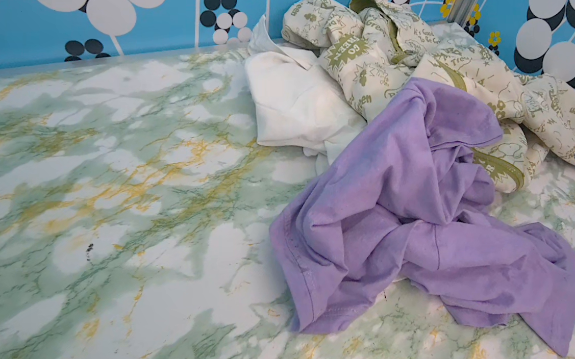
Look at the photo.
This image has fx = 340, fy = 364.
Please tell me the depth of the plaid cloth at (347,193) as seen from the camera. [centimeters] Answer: not found
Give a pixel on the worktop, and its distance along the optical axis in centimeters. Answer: (28,246), 35.6 cm
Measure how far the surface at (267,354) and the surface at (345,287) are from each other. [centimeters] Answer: 9.1 cm
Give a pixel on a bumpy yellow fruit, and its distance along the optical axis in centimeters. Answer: not visible
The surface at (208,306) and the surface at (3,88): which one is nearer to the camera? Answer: the surface at (208,306)
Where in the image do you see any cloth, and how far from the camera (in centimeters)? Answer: (405,229), 31.7 cm
